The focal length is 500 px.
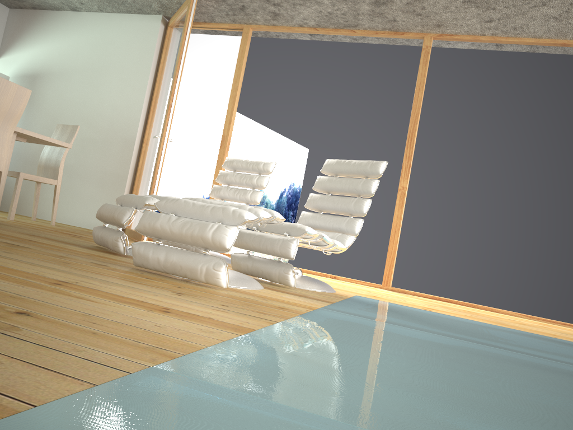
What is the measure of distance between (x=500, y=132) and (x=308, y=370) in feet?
12.8

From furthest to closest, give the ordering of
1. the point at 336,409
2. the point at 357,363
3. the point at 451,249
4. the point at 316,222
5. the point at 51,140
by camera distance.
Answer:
the point at 451,249, the point at 51,140, the point at 316,222, the point at 357,363, the point at 336,409

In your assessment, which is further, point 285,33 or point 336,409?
point 285,33

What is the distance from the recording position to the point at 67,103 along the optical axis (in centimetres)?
568

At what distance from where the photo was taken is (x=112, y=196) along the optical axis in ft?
17.5

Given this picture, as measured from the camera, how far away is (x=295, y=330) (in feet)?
5.30

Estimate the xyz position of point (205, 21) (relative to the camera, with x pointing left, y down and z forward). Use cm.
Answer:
(89, -195, 541)

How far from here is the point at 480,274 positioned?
433 cm

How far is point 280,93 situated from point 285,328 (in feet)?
12.5

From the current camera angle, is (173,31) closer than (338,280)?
No

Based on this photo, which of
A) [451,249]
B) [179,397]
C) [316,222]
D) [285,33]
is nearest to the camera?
[179,397]

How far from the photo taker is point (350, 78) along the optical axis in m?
4.90

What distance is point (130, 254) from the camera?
3.19 m

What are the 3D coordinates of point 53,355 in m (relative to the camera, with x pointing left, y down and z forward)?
(0.43, 0.28, 0.91)

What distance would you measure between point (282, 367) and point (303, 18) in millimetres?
4347

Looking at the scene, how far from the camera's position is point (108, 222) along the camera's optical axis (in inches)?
128

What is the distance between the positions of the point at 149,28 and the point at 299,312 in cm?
446

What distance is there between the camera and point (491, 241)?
4.34 metres

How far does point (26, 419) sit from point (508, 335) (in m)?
2.58

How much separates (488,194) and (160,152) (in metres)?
3.00

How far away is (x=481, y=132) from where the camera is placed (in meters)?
4.48

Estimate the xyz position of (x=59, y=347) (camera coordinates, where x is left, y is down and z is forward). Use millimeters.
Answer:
(442, 286, 964)
